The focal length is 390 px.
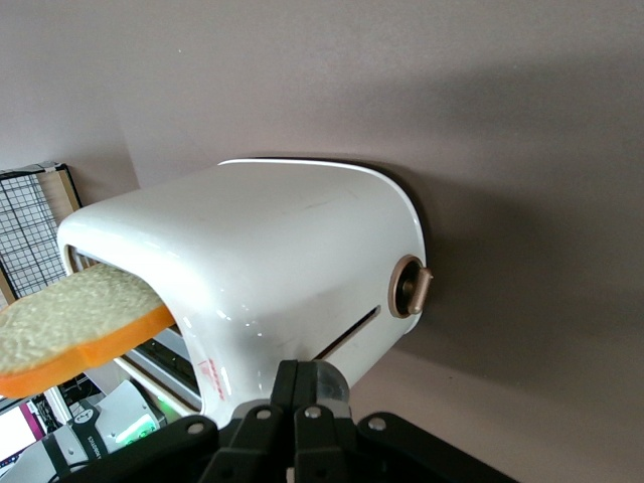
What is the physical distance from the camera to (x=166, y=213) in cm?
19.9

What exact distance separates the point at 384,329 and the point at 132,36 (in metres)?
0.395

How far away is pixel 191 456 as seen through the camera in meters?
0.096

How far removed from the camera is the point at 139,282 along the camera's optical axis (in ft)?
0.759

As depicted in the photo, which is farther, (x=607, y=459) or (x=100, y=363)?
(x=607, y=459)

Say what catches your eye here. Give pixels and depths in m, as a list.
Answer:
- small grey lever knob [339,382]: 0.154 m
- round tan-ringed dial [412,290]: 0.237 m
- bread [70,326]: 0.199 m

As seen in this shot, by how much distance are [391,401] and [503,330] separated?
14.4cm

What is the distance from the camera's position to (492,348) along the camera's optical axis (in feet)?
0.870

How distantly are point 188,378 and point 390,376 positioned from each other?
0.593ft

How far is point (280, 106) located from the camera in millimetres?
305

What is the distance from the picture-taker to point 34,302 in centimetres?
23.3

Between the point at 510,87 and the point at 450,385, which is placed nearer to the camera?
the point at 510,87

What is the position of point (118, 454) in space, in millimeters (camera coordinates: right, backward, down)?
(-50, -92, 51)

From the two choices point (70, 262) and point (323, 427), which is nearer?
point (323, 427)

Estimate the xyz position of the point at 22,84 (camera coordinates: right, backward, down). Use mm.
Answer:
(-520, -657, -271)

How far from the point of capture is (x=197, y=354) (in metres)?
0.177

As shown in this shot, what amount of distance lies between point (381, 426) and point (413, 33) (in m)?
0.210

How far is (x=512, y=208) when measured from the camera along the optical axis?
0.222m
